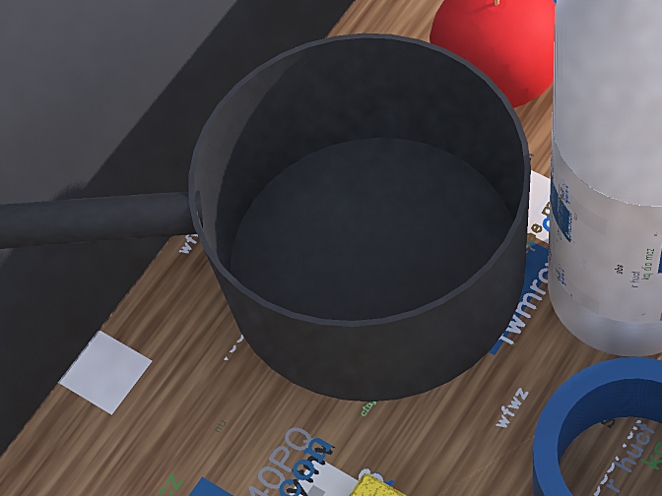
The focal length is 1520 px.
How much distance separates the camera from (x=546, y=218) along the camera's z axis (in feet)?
2.733

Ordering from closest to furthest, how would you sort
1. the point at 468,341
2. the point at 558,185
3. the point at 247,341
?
the point at 558,185
the point at 468,341
the point at 247,341

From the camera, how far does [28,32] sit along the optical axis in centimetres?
82.7

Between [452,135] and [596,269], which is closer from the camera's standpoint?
[596,269]

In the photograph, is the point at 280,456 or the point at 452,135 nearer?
the point at 280,456

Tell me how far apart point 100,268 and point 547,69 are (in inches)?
13.69

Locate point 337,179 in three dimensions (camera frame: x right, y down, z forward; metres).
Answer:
(0.004, -0.039, 0.856)

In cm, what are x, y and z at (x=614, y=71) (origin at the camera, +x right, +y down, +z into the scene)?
(11.0, -6.9, 58.7)

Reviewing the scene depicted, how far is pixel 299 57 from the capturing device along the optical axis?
794mm

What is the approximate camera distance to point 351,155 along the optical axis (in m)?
0.862

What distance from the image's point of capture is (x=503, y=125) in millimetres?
775

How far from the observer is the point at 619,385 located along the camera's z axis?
0.736m

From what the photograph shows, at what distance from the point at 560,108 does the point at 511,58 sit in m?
0.178

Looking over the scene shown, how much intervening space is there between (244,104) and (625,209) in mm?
227

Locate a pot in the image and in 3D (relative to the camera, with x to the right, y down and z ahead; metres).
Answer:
(332, 215), at (0.001, -0.018, 0.845)

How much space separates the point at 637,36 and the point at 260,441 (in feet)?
1.047

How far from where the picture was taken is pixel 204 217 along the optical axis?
774mm

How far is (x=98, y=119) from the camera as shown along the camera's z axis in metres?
0.928
